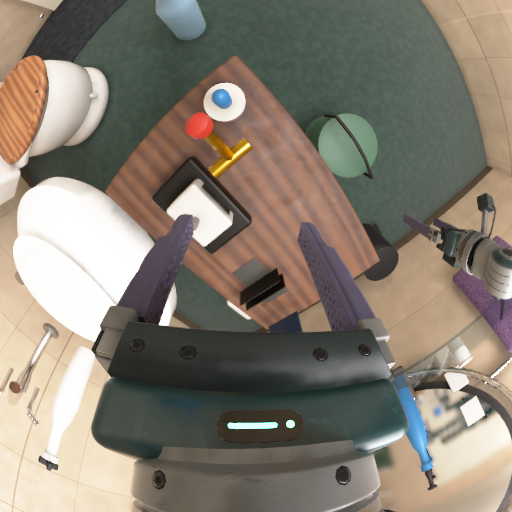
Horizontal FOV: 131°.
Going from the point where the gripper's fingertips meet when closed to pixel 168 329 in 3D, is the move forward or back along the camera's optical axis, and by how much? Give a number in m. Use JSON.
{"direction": "back", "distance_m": 0.107}

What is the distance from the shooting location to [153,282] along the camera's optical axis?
0.301 ft

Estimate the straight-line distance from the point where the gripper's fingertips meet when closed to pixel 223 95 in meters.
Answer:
0.215

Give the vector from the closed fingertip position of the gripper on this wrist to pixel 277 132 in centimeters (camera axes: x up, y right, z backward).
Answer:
(21.1, 4.7, -20.8)

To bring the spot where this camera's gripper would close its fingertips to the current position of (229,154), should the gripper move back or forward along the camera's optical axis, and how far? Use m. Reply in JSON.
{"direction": "forward", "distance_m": 0.119}

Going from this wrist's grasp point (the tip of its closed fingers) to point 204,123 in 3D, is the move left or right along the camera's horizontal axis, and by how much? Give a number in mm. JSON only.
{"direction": "left", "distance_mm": 47}

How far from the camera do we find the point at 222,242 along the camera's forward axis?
45.9 cm

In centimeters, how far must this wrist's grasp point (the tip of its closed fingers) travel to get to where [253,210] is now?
30.3

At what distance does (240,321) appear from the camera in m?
1.896

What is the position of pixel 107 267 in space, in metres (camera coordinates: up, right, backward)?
(-0.027, -0.342, -0.436)

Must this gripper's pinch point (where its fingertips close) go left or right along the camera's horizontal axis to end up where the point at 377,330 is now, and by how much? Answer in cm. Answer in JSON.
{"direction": "right", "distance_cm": 5.6}

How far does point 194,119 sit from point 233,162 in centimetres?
11.2

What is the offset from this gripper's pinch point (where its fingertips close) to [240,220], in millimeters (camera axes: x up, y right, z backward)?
(48, -23, -267)

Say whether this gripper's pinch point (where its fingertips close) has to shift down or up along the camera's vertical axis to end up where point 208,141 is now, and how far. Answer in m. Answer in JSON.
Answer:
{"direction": "up", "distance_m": 0.115}

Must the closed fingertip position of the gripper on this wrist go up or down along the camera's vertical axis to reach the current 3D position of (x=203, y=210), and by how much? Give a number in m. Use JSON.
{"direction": "up", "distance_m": 0.056}

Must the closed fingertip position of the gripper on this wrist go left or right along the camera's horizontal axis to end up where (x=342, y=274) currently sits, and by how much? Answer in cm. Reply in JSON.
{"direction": "right", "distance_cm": 5.2}

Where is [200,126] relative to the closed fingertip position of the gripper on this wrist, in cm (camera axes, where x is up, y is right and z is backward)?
(11.3, -5.1, -3.4)

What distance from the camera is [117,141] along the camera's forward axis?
1044 millimetres
